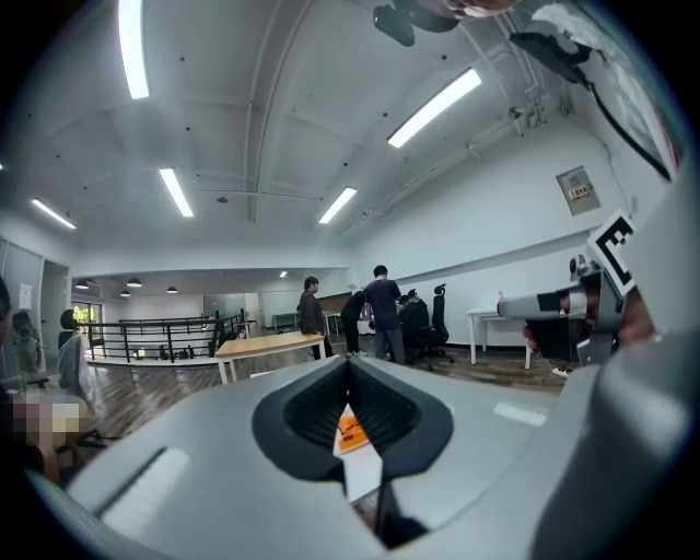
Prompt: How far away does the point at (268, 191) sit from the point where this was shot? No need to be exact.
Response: 262 cm

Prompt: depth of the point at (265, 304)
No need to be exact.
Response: 450 cm

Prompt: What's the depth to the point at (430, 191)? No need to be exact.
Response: 244 cm

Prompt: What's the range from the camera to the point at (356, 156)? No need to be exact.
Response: 215 cm

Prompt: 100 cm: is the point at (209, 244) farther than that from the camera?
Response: yes

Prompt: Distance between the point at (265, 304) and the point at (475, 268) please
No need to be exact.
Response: 500 cm

